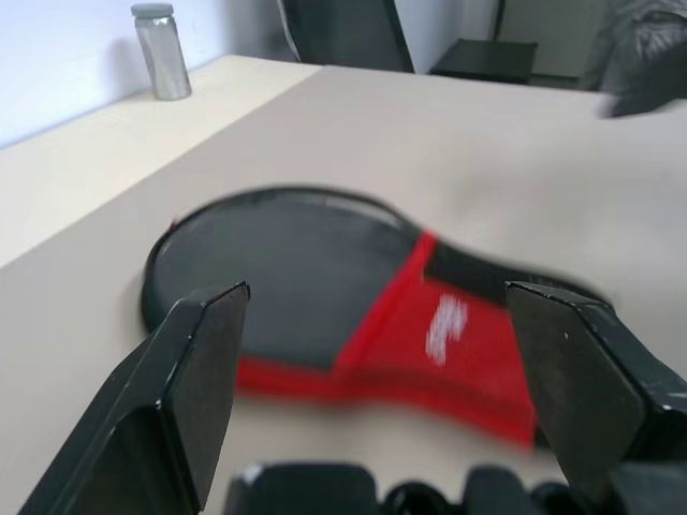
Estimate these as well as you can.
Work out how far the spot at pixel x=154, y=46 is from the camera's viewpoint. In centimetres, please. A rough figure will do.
Approximately 52 cm.
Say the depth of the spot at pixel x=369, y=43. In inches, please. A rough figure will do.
Close to 34 in.
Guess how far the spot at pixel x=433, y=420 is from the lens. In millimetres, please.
It's roughly 193 mm from the lens.
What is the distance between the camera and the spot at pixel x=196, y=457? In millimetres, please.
The depth is 67 mm.
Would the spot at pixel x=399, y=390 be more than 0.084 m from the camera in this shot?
yes
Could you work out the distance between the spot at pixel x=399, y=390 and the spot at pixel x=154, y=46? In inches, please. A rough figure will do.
Roughly 21 in.
